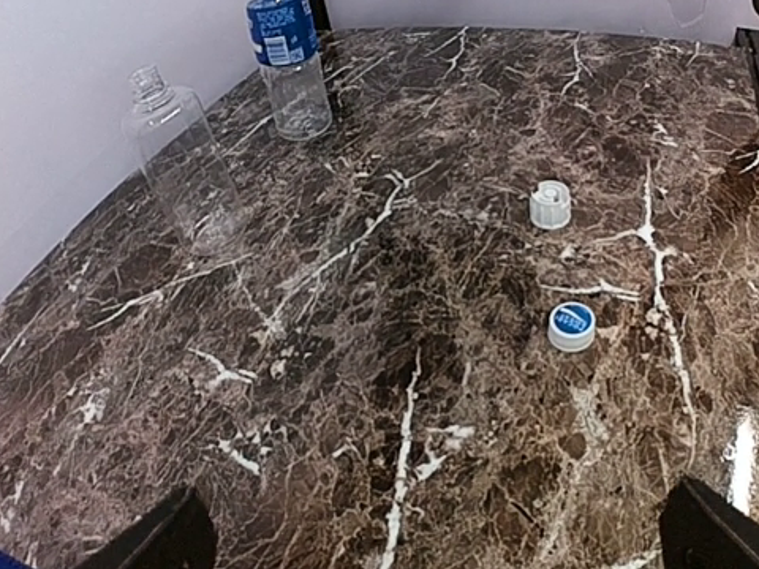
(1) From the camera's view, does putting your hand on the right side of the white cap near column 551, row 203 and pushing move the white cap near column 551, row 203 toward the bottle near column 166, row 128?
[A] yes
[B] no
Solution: A
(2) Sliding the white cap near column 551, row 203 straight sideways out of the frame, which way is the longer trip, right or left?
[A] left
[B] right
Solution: A
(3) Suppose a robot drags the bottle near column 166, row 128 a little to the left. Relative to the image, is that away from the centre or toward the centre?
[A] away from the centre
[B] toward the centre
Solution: A
